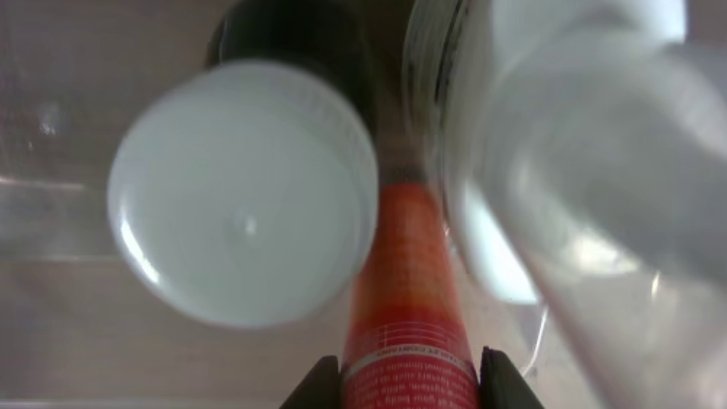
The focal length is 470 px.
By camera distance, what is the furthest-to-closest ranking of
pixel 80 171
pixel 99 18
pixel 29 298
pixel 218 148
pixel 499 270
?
pixel 29 298 > pixel 80 171 > pixel 99 18 > pixel 499 270 > pixel 218 148

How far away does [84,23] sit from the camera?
155 mm

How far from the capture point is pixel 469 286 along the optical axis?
0.635 feet

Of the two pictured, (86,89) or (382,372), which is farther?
(86,89)

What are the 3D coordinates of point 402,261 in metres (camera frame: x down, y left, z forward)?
(0.013, -0.009, 0.103)

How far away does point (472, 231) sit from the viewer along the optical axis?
0.074m

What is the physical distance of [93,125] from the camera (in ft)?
0.551

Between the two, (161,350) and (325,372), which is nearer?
(325,372)

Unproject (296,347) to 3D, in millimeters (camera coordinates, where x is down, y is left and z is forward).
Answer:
(62, 29, 206)

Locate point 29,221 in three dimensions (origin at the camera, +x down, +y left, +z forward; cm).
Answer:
(0.6, 12.4, 18.2)

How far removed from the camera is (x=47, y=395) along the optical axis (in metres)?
0.217

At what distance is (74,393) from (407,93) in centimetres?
19.9

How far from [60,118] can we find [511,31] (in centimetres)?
16.2

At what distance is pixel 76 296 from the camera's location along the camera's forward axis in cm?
19.6

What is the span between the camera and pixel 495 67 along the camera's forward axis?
0.062 m

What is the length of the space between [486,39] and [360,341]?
0.056m

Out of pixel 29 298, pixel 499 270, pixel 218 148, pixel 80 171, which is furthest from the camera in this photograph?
pixel 29 298

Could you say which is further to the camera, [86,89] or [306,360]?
[306,360]

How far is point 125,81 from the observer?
16.2 cm

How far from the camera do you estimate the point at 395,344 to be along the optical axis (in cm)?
8.3

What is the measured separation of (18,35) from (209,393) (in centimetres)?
15.8

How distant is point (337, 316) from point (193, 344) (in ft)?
0.207

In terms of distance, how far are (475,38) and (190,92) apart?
0.039m
